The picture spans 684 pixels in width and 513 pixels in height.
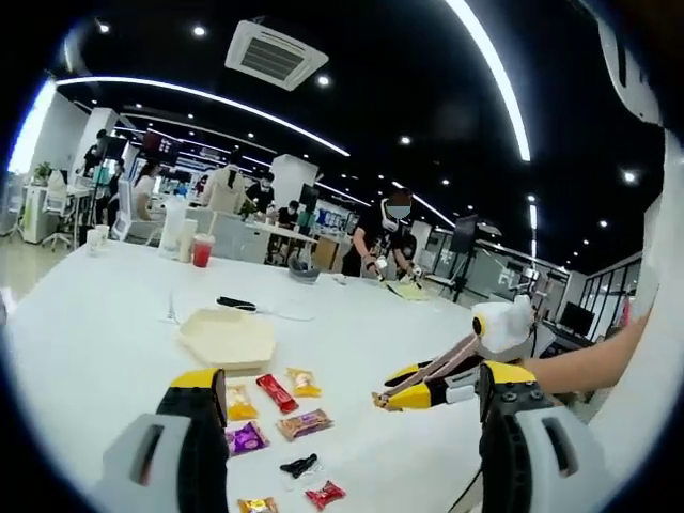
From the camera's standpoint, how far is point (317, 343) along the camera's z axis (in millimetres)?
561

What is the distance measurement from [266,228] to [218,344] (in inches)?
111.01

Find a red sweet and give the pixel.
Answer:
(325, 494)

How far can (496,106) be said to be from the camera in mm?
1701

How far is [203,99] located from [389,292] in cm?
494.5

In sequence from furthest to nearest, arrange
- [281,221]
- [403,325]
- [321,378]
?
[281,221], [403,325], [321,378]

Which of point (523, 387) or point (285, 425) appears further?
point (285, 425)

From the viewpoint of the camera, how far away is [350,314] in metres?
0.846

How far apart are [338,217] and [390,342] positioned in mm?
5426

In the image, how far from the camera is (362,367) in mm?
512

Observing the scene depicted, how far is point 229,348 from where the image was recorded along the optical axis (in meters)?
0.396

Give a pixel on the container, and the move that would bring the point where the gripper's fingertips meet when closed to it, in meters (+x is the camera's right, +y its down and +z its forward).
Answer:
(227,338), offset (-0.266, 0.113, 0.302)

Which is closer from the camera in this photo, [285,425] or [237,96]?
[285,425]

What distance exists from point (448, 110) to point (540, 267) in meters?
4.572

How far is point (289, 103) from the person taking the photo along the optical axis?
2935 millimetres

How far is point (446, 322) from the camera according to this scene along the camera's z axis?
1.112 meters

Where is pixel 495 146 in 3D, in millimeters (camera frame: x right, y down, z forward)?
(2165, -1730, 2488)

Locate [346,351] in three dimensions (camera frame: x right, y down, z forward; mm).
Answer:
(-6, 231, 568)

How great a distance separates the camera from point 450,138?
284.1cm
